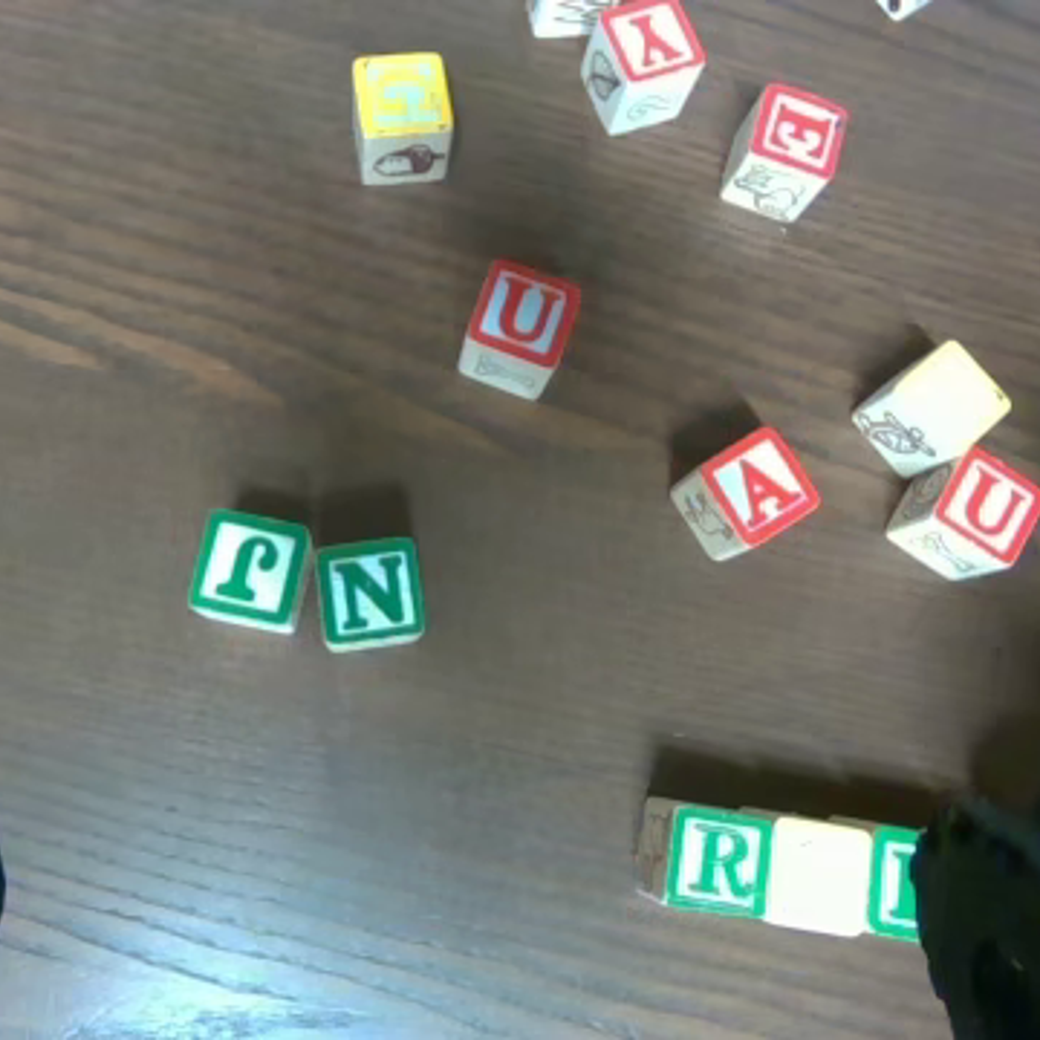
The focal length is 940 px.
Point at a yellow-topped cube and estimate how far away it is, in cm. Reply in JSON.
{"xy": [400, 102], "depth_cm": 30.6}
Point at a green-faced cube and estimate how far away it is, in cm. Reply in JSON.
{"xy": [252, 553], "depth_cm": 27.3}
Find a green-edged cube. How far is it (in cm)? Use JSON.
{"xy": [888, 836], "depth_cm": 27.3}
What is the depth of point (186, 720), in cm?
29.2
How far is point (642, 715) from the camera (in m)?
0.304
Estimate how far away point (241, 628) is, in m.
0.298
